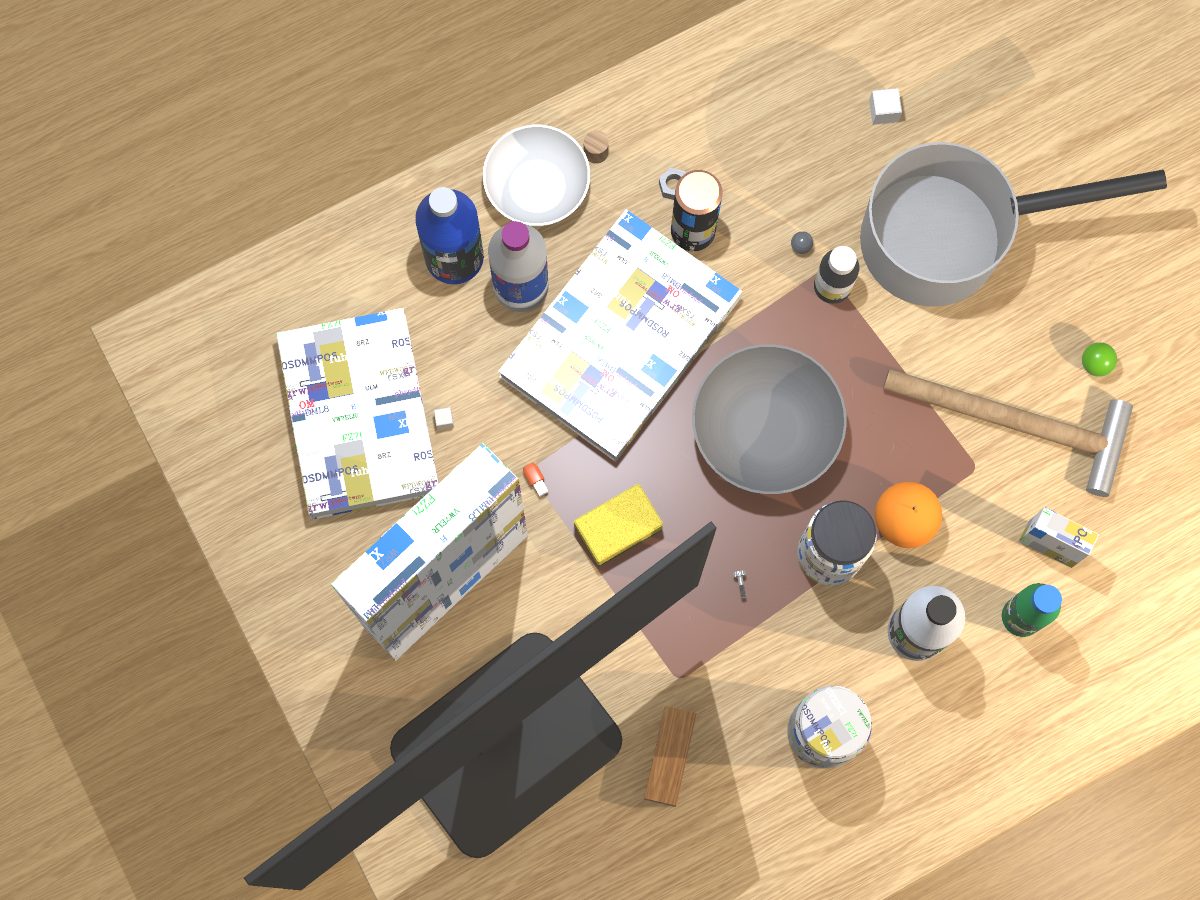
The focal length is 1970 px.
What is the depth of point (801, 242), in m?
2.304
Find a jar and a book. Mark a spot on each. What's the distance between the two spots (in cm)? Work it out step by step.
Jar: pixel (836, 542), depth ~ 211.2 cm
Book: pixel (620, 335), depth ~ 227.4 cm
Offset across the image ~ 32.6 cm
Depth offset = 227.4 - 211.2 = 16.2 cm
Total distance = sqrt(offset across the image**2 + depth offset**2) = sqrt(32.6**2 + 16.2**2) = 36.4 cm
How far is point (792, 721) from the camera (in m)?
2.140
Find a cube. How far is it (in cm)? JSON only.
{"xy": [443, 418], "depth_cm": 226.0}
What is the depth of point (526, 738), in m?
2.185
